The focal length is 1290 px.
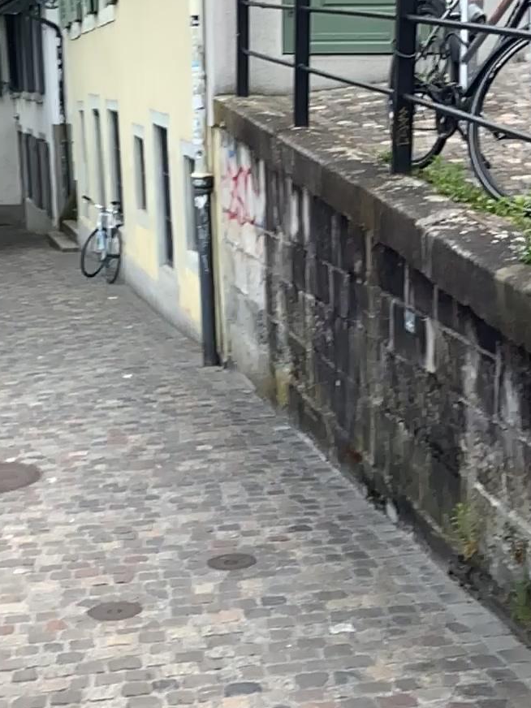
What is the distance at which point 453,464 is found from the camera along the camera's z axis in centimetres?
462

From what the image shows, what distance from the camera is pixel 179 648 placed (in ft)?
13.2

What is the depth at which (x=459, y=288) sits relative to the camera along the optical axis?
4116mm

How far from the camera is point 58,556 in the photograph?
4.99 m
